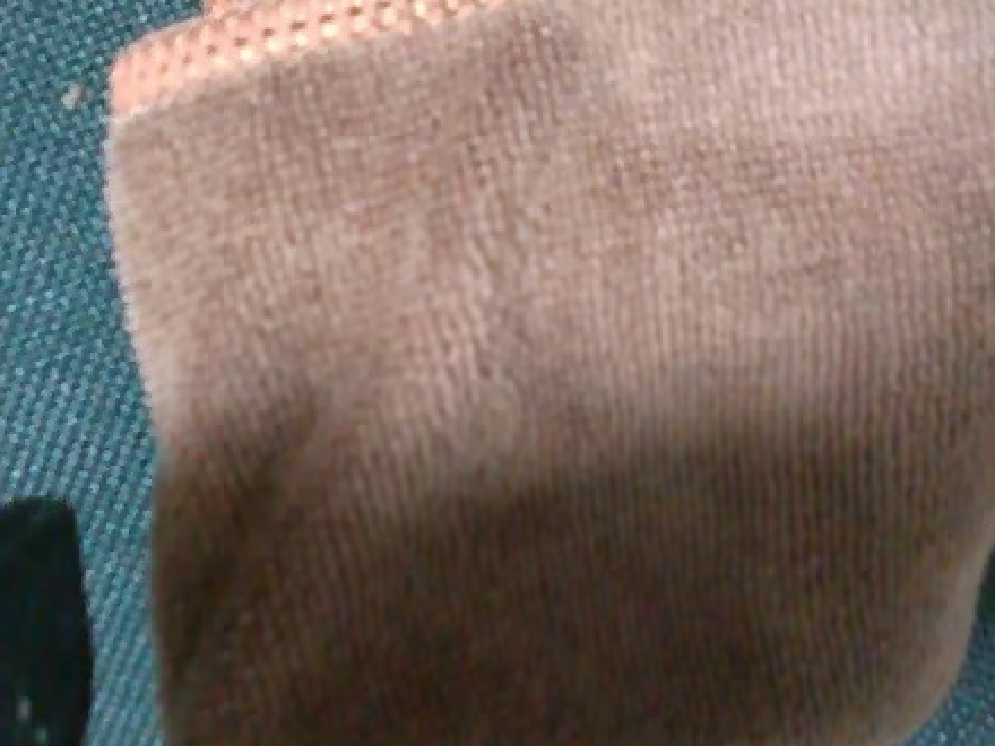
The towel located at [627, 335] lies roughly 2.4 cm from the fingertips.
